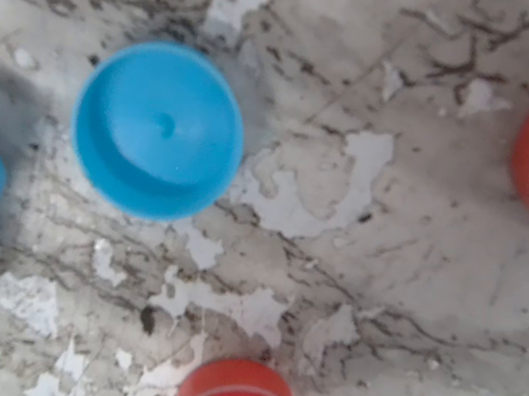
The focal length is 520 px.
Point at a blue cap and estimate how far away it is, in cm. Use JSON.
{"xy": [158, 118], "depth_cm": 8.5}
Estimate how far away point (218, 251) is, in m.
0.097
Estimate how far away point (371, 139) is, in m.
0.089
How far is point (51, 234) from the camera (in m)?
0.095
